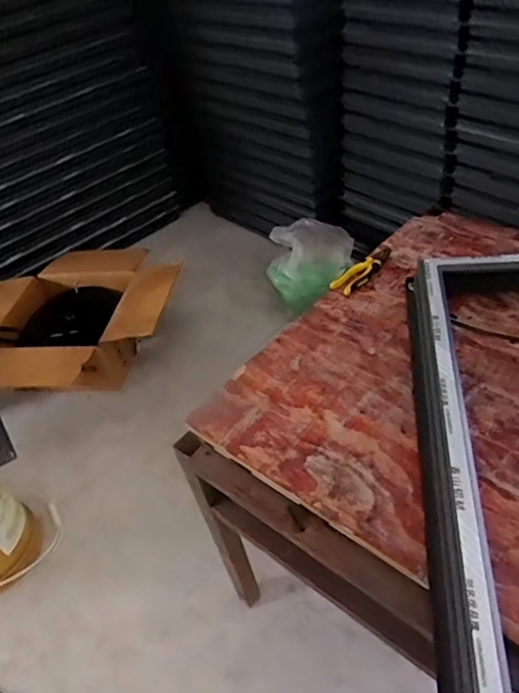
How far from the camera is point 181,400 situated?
211.7cm

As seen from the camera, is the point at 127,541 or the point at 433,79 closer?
the point at 127,541

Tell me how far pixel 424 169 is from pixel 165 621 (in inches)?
73.16

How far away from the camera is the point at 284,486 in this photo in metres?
0.84

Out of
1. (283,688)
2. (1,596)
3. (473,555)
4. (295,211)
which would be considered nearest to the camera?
(473,555)

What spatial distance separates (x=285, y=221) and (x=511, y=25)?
1.30 metres

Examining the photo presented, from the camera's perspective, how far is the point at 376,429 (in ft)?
2.95

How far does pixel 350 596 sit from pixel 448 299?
2.088ft

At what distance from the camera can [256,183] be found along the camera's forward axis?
109.38 inches

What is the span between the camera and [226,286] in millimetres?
2193

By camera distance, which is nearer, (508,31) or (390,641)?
(390,641)

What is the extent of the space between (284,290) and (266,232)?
0.76 metres

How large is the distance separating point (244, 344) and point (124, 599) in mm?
1080

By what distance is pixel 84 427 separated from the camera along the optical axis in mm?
2018

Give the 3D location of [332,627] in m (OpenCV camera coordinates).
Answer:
(0.197, 0.752, 1.359)

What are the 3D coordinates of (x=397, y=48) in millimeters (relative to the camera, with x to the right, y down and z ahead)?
(518, -1107, 2006)

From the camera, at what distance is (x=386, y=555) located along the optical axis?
0.74 metres

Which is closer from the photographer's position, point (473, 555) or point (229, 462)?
point (473, 555)

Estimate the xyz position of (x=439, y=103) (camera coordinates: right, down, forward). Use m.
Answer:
(0.656, -0.881, 1.942)

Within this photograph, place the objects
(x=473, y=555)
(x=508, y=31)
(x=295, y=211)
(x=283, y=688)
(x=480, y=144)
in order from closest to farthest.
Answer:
1. (x=473, y=555)
2. (x=283, y=688)
3. (x=508, y=31)
4. (x=480, y=144)
5. (x=295, y=211)

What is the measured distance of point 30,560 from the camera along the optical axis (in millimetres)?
1572

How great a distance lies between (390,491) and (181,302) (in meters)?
1.49

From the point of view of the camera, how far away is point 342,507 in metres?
0.80
